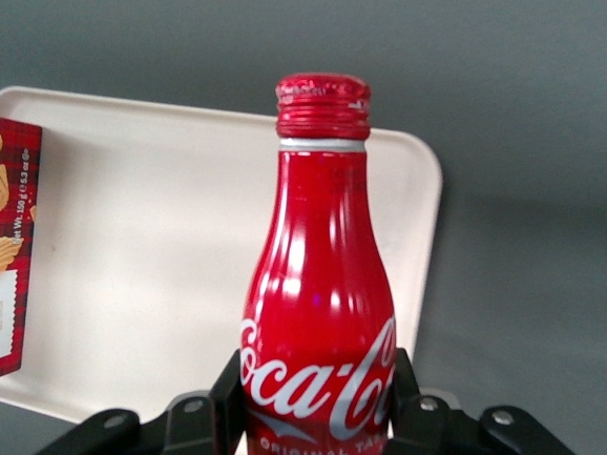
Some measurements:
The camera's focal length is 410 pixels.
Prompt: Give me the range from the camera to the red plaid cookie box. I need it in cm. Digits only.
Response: 31.5

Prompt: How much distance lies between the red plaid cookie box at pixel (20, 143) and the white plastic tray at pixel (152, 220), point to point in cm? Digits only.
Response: 11.8

